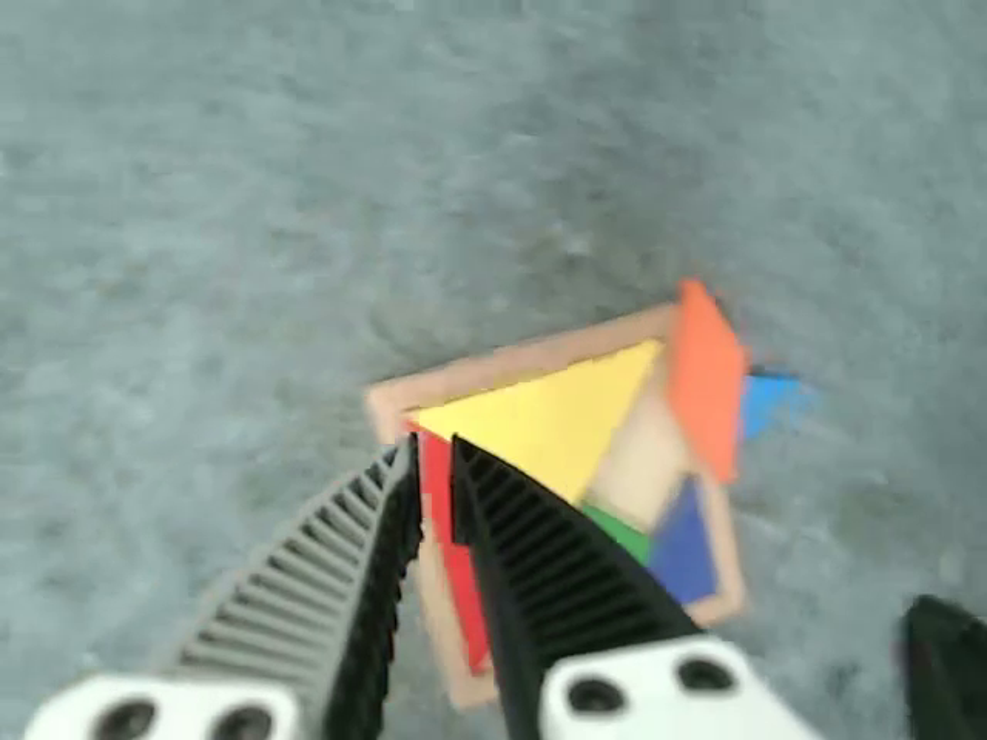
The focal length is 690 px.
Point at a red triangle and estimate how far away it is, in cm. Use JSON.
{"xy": [434, 447], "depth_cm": 24.1}
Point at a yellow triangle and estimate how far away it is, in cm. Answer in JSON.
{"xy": [549, 424], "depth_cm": 24.9}
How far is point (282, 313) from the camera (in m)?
0.234
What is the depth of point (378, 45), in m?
0.230
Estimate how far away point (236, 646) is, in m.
0.084
